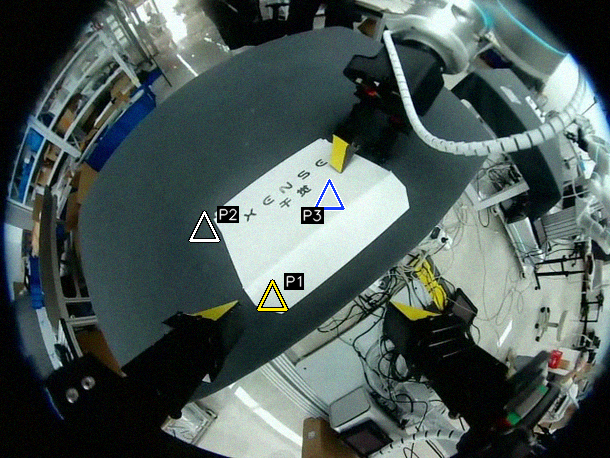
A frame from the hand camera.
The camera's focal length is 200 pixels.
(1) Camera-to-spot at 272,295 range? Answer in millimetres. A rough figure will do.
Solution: 181 millimetres.
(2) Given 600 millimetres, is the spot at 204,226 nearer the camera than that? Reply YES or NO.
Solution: YES.
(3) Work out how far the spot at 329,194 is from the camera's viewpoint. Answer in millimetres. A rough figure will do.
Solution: 207 millimetres.
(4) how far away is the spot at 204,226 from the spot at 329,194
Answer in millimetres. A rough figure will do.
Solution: 222 millimetres.
